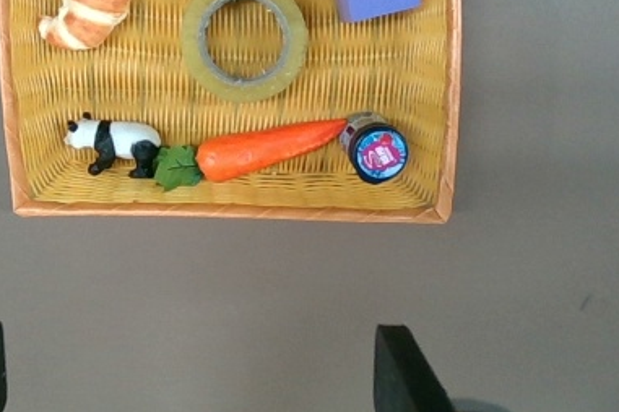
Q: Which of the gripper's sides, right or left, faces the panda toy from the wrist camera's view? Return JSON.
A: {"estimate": "left"}
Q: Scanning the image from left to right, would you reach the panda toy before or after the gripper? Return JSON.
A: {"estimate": "before"}
